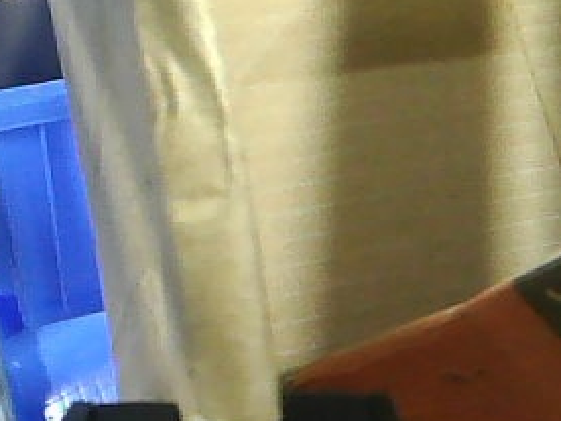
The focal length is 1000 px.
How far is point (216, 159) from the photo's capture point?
0.315 feet

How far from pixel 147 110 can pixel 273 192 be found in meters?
0.21

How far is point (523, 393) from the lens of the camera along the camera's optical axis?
0.660ft

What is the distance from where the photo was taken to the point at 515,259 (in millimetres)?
327

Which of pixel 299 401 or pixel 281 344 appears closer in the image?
pixel 299 401

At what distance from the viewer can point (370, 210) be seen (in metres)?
0.32

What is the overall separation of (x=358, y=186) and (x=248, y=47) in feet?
0.18

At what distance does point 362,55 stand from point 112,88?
217 mm

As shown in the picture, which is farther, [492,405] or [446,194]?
[446,194]

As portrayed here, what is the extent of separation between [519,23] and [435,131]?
0.176ft

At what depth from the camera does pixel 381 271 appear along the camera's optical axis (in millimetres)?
314

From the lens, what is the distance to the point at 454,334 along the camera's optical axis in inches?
8.55

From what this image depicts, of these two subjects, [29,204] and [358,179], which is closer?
[358,179]

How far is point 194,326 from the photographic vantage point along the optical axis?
0.09 metres

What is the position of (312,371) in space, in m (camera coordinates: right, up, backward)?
(0.007, -0.038, -0.237)

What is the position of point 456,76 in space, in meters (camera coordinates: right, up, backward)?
(0.058, 0.045, -0.339)

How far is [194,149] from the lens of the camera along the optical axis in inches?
3.78

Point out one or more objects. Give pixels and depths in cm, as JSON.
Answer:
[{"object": "large open brown cardboard box", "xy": [499, 80], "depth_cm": 34.3}, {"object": "blue bin", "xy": [3, 137], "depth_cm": 57.2}]
